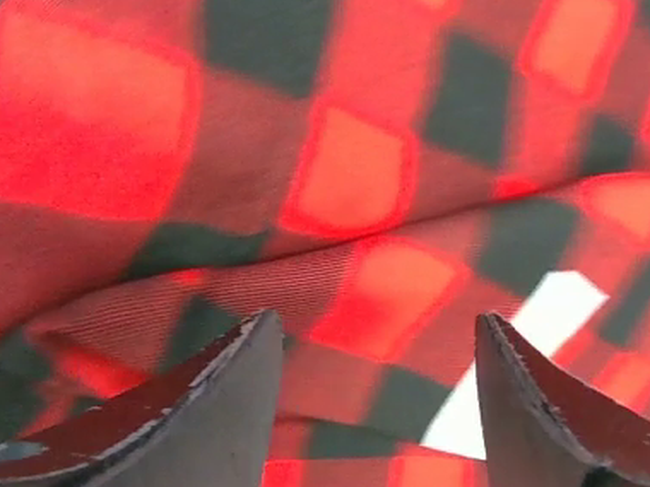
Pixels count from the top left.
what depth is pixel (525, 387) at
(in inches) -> Roughly 4 in.
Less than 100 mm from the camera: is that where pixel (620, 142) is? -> no
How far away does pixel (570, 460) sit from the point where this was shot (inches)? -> Roughly 3 in from the viewpoint.
